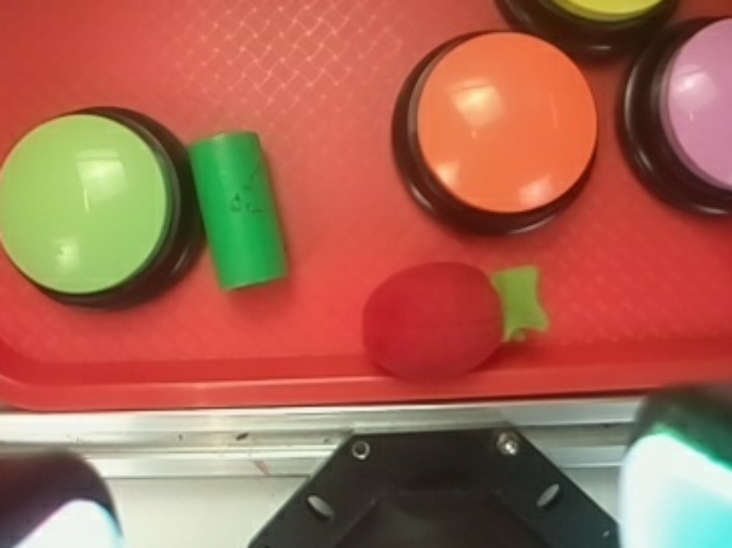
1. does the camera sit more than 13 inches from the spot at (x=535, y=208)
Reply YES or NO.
NO
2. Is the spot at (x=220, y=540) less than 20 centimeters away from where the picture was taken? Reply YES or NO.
NO
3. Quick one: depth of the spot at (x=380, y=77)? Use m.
around 0.288 meters
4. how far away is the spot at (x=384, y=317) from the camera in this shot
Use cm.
around 25.3 centimeters
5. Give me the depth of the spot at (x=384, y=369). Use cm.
around 26.0 centimeters
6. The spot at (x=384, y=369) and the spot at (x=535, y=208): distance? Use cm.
around 8.6 centimeters
